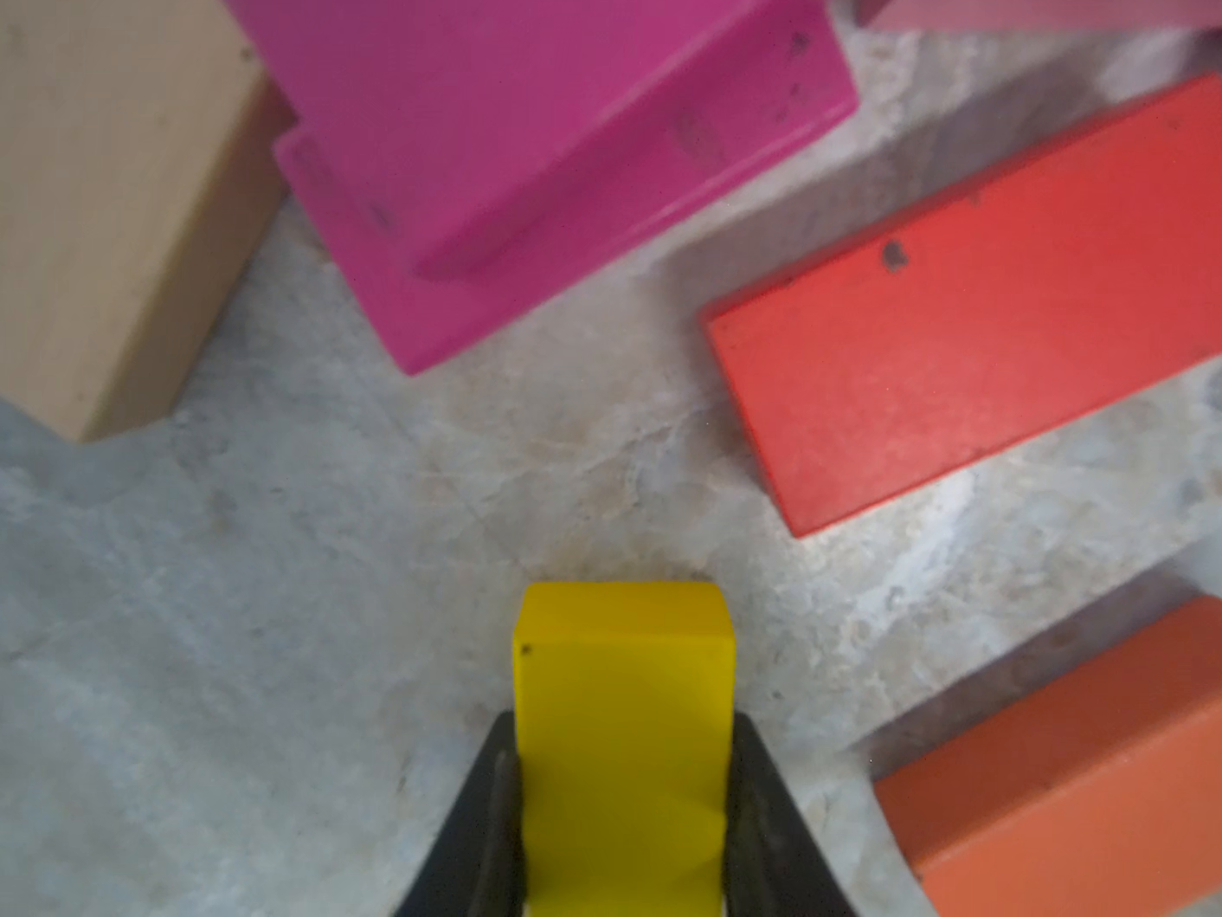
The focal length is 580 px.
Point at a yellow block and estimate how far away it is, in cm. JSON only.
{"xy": [622, 648], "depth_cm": 7.8}
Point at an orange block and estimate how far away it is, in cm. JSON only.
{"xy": [1159, 774], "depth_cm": 8.1}
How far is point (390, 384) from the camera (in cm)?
8.6
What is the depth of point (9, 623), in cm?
9.5
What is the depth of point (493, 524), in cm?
9.0
